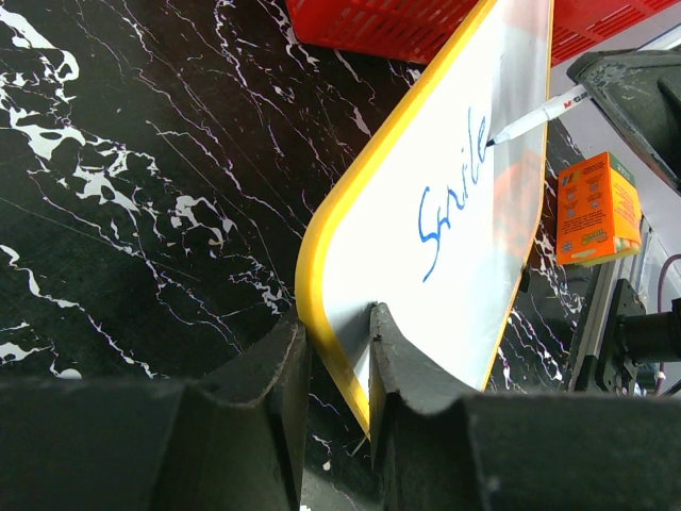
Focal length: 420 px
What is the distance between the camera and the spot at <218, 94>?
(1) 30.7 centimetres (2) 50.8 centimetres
1
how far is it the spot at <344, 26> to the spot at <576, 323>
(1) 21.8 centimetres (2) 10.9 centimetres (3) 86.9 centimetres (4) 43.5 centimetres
4
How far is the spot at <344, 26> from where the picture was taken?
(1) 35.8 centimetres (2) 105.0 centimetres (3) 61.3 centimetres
1
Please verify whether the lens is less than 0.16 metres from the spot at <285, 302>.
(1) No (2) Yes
1
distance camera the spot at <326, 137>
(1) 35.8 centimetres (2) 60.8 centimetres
1
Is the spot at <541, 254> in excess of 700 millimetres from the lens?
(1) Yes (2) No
2
